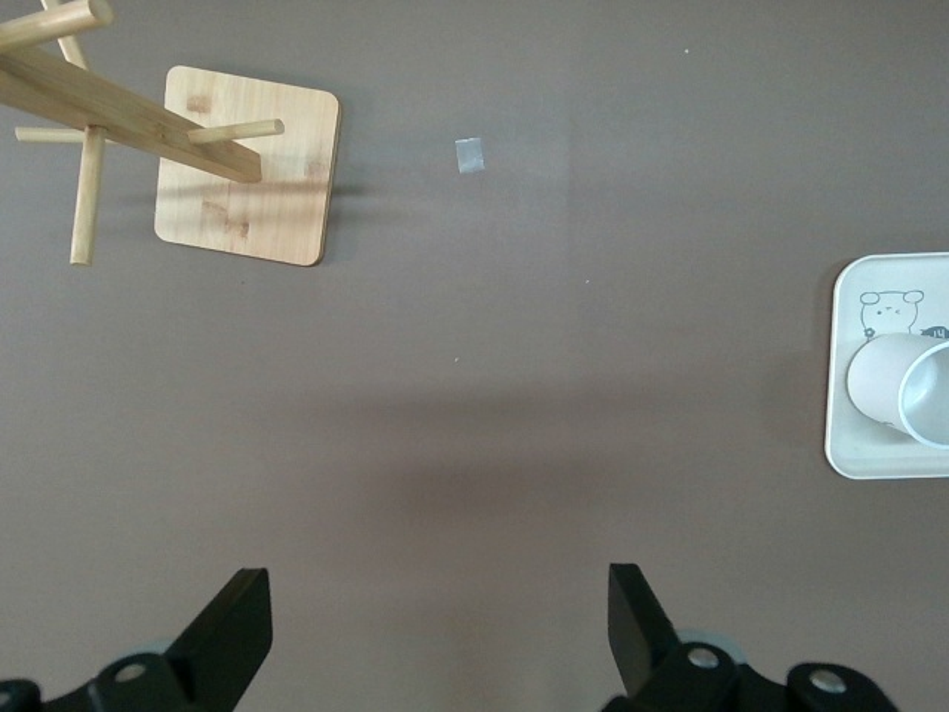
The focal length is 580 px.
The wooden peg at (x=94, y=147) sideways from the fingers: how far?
20.7 centimeters to the left
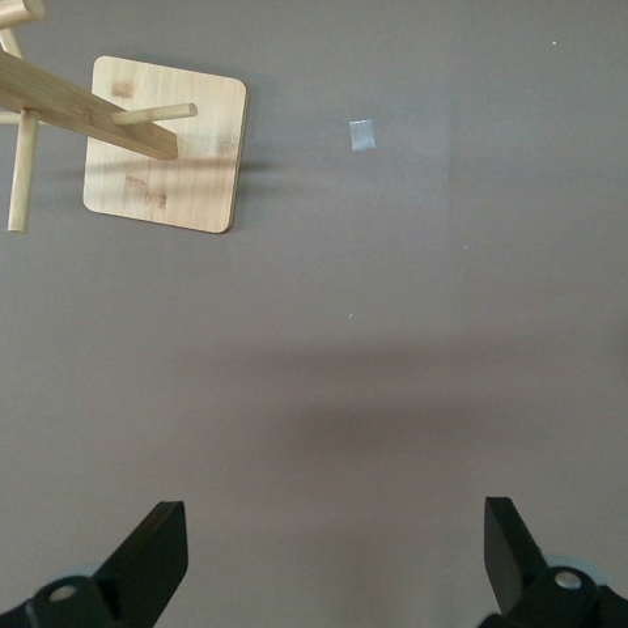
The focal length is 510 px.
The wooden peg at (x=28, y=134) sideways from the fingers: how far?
20.7 centimeters to the left
